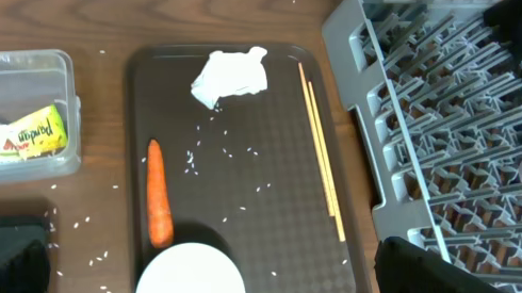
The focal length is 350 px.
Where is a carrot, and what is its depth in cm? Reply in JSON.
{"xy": [160, 218], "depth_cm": 41.5}
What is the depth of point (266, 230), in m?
0.456
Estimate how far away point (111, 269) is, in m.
0.413
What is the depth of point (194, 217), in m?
0.447
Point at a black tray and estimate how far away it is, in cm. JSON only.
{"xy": [278, 239], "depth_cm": 45.5}
